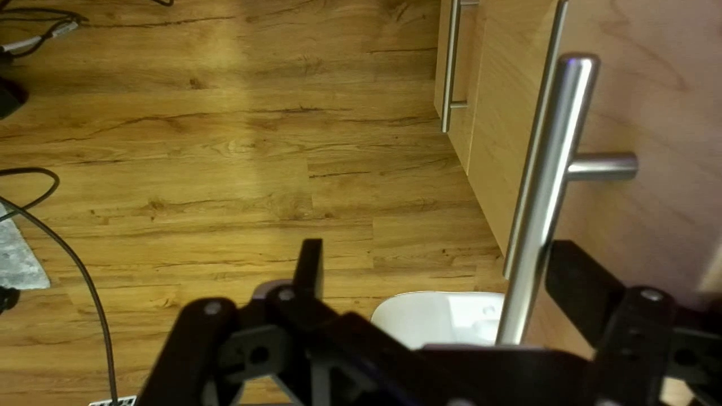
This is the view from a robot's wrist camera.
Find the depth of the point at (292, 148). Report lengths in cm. The point at (292, 148) lies at roughly 92.7 centimetres from the camera.
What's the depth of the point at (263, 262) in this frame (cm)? The point at (263, 262) appears at a camera distance of 109.9 centimetres.
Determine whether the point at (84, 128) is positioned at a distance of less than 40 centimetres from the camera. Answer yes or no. no
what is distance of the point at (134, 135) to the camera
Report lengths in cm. In this image, the depth of the point at (134, 135) is roughly 90.3 centimetres.
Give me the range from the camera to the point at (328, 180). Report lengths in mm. The distance between the lens and the point at (328, 180) is 970 millimetres.
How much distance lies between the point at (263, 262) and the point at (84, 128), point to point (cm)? The distance of the point at (263, 262) from the point at (84, 128) is about 50.5 centimetres.
